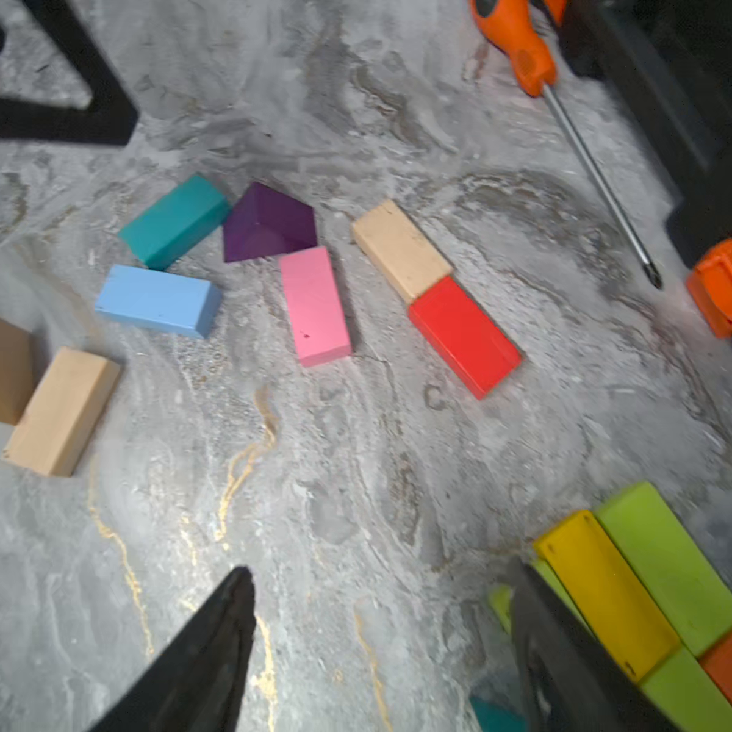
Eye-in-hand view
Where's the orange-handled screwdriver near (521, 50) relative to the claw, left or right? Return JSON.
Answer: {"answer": "right"}
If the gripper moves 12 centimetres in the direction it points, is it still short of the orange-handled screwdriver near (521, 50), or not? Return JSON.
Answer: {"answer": true}
